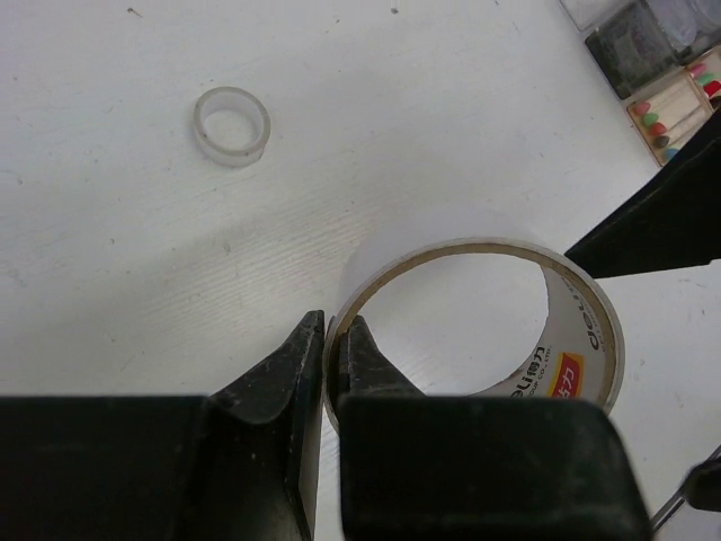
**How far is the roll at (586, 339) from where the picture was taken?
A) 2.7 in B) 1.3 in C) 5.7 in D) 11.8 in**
C)

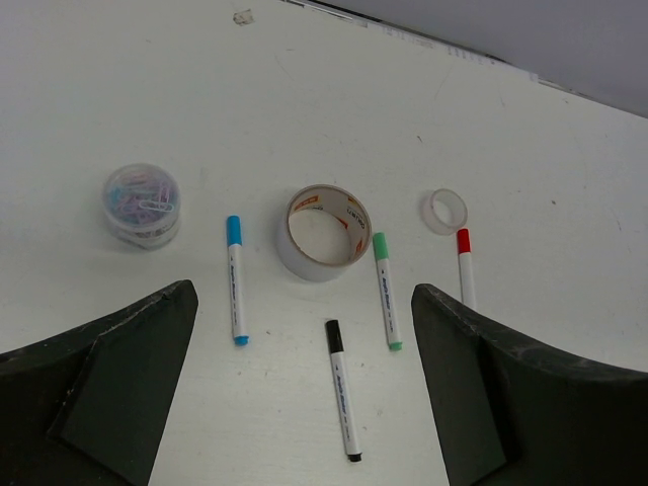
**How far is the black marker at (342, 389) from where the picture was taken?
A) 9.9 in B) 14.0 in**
B)

